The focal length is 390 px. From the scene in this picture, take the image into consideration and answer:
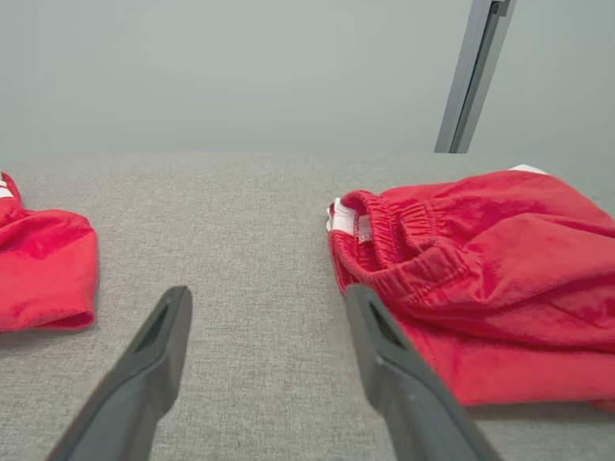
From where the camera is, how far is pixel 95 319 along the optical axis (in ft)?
0.661

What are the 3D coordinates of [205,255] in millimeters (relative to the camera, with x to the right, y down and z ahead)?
(-65, 16, 248)

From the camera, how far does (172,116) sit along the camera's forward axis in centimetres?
64.5

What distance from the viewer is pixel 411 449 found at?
66 mm

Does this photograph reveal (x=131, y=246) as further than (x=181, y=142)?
No

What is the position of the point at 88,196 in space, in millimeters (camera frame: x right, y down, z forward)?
(-182, -28, 313)

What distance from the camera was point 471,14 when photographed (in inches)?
23.22

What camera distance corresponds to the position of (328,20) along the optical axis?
581 mm

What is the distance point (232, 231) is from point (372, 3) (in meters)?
0.465

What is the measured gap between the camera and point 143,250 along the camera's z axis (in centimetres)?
25.0

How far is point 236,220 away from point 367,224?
0.100 metres

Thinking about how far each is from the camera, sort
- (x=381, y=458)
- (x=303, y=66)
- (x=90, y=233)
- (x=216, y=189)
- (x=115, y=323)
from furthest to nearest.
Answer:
(x=303, y=66) > (x=216, y=189) > (x=90, y=233) > (x=115, y=323) > (x=381, y=458)

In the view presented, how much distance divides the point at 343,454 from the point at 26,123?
73.8 centimetres

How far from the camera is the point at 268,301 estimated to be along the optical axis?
0.217 m

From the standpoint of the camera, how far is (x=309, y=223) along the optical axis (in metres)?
0.282

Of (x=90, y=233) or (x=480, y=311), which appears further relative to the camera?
(x=90, y=233)

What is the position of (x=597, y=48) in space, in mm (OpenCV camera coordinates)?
(447, -282, 631)

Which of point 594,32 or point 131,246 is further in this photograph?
point 594,32

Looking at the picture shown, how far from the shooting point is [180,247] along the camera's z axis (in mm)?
254

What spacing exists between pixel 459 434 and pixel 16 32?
75.0 cm

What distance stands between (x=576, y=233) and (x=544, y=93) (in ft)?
1.964

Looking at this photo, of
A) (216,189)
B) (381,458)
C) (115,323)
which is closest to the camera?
(381,458)

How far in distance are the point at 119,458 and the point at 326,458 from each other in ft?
0.381
